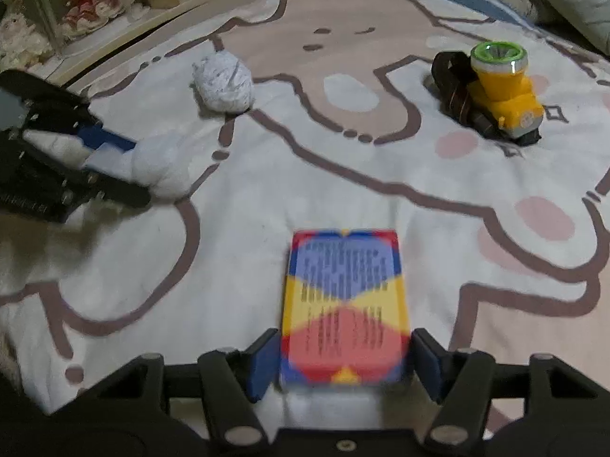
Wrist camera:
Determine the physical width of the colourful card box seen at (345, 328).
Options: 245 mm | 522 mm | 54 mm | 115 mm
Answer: 54 mm
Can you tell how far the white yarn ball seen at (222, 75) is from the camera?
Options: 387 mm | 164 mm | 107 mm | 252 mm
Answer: 252 mm
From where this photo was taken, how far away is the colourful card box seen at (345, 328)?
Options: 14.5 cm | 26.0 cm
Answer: 14.5 cm
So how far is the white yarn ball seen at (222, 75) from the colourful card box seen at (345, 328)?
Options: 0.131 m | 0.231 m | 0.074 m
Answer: 0.231 m
